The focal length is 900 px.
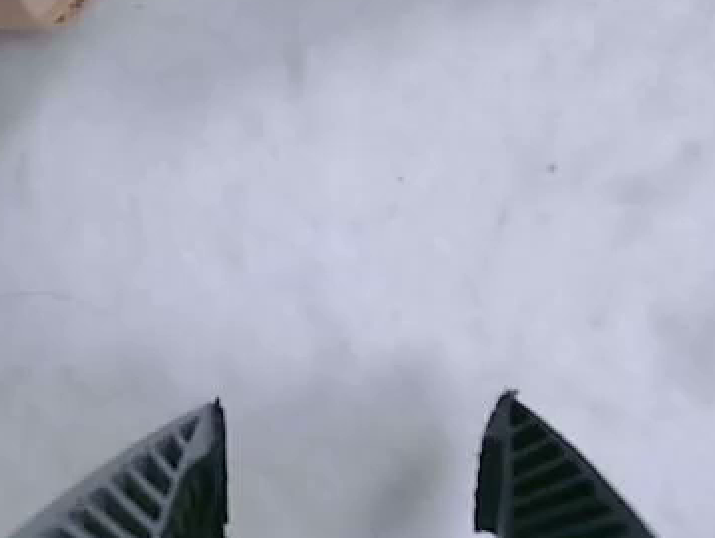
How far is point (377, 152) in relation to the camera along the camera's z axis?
0.168 metres

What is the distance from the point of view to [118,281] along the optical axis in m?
0.169

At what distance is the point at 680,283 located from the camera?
6.32 inches

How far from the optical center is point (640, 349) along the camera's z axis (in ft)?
0.524

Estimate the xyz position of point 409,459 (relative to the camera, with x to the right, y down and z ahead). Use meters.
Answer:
(0.009, 0.033, 0.160)

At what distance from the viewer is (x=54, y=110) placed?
175mm

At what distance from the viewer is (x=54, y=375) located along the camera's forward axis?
0.550 ft

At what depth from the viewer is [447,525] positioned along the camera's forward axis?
15.8cm

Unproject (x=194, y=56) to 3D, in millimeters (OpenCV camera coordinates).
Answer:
(-32, -42, 174)

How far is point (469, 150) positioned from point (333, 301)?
0.122 feet

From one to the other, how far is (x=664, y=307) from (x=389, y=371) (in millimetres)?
48

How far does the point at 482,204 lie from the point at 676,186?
33 mm

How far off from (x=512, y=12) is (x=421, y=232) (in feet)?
0.144

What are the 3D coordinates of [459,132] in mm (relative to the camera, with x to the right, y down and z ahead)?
(18, -25, 167)

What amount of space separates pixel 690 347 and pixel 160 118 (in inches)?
4.12

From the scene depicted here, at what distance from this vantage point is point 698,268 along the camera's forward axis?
0.161m

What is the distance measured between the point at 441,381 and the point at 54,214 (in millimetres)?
81

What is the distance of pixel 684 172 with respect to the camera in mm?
163
